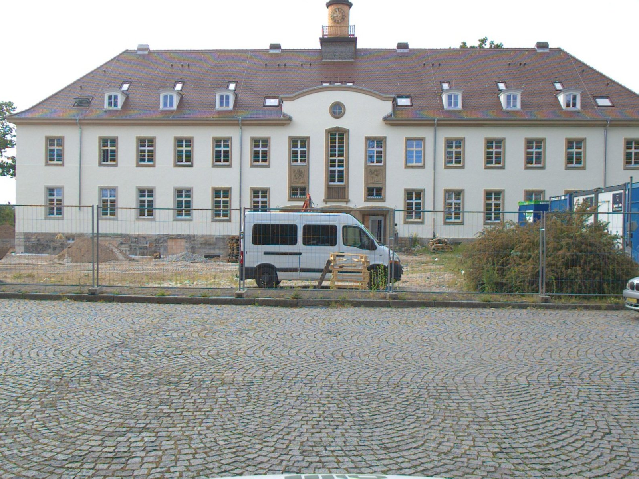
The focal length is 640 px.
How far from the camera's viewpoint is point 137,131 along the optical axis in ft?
163

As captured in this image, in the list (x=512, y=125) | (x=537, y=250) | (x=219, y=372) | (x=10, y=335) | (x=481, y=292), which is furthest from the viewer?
(x=512, y=125)

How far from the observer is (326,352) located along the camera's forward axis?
8.14 m

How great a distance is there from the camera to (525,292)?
15106 millimetres

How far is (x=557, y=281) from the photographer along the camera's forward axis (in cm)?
1581

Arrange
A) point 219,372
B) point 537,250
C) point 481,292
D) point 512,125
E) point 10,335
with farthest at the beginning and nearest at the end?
1. point 512,125
2. point 537,250
3. point 481,292
4. point 10,335
5. point 219,372

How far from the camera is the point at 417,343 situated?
29.8 feet

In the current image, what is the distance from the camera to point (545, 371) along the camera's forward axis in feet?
23.9

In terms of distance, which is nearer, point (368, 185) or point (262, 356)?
point (262, 356)

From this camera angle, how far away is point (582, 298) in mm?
15254

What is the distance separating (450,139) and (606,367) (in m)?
42.7

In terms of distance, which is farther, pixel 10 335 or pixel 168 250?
pixel 168 250

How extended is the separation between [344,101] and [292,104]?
13.1ft

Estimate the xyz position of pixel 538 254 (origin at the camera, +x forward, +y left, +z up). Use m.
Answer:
(16.23, -5.45, -0.34)

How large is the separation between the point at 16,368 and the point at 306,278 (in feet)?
45.9

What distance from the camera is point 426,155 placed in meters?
48.9

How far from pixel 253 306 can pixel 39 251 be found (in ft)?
135

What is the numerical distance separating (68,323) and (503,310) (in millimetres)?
8581

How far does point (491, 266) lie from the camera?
16385mm

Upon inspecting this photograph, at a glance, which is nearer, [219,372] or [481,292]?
[219,372]

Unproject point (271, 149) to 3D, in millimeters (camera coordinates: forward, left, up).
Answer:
(49224, 3646, 6578)

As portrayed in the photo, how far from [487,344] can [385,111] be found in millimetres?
41452

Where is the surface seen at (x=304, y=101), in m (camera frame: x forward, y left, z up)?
(49.10, 1.18, 10.06)
